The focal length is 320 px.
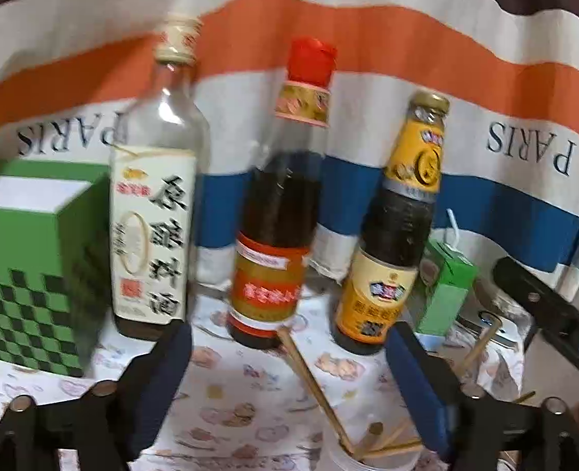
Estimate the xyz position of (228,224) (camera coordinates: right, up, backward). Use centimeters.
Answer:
(-5.0, 0.9, -25.7)

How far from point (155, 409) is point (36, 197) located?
0.159 metres

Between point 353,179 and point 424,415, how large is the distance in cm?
21.3

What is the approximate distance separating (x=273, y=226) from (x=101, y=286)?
152 millimetres

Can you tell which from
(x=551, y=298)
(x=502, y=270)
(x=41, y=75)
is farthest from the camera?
(x=41, y=75)

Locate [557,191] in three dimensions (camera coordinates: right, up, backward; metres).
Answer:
(0.252, 0.042, -0.219)

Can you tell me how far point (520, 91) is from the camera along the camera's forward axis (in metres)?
0.253

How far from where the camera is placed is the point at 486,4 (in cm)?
21.2

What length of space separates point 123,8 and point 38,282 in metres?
0.224

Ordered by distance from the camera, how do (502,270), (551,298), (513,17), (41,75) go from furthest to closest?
(513,17)
(41,75)
(502,270)
(551,298)

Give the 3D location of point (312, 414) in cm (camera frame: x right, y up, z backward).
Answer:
(2.3, -17.9, -28.4)

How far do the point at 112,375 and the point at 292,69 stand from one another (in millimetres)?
276

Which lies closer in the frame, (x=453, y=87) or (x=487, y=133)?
(x=453, y=87)

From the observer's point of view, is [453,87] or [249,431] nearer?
[453,87]

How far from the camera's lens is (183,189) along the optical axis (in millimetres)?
206

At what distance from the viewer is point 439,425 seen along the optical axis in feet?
0.218

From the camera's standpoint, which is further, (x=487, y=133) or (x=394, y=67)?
(x=487, y=133)

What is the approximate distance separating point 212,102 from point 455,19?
0.229m

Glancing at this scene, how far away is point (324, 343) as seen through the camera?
0.300 meters

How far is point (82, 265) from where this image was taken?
18.6 centimetres

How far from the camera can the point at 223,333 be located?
0.917ft

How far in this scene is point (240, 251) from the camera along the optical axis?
0.824 feet

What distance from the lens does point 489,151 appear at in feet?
0.973
